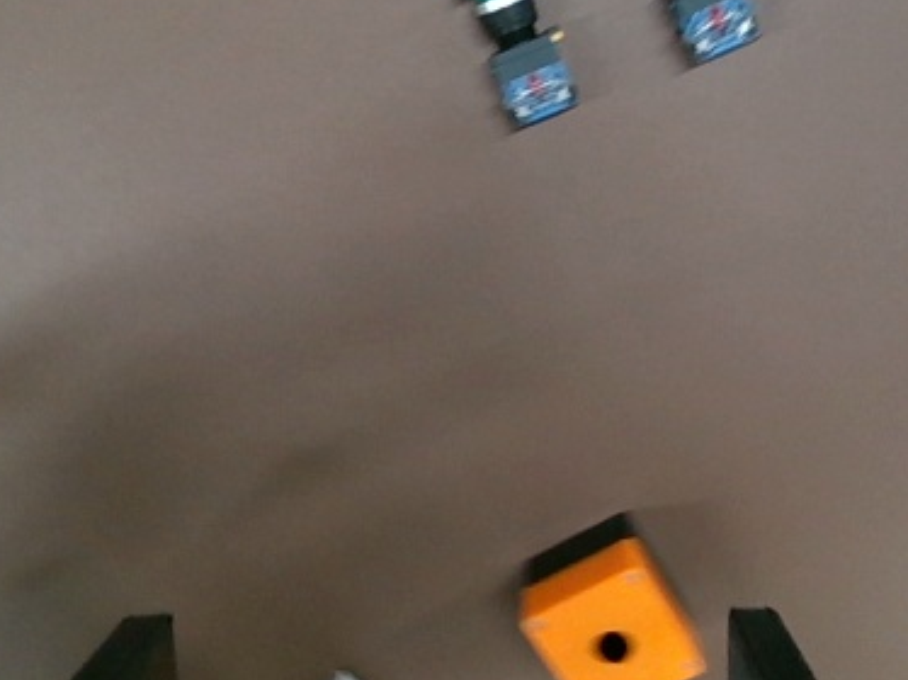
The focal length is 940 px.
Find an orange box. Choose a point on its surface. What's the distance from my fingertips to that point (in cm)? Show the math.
Where the fingertips would meet: at (453, 627), depth ≈ 16.4 cm
Orange box: at (610, 615), depth ≈ 52.0 cm
Forward = object depth - fingertip depth = 52.0 - 16.4 = 35.6 cm
Right of the fingertips ≈ 6.3 cm
Down from the fingertips ≈ 12.3 cm
Total distance = √(forward² + right² + down²) = √(35.6² + 6.3² + 12.3²) = 38.2 cm
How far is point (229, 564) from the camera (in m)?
0.589
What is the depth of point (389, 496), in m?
0.573
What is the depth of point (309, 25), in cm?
49.8
